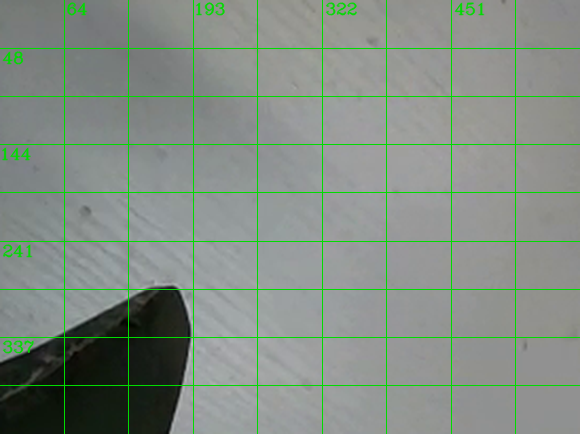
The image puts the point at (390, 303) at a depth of 270 mm.
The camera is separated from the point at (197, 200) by 243 mm.
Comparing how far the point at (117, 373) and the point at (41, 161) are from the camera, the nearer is the point at (117, 373).
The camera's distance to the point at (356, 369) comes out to 274 mm.
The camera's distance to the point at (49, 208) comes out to 235 mm.
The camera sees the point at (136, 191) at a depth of 238 mm.
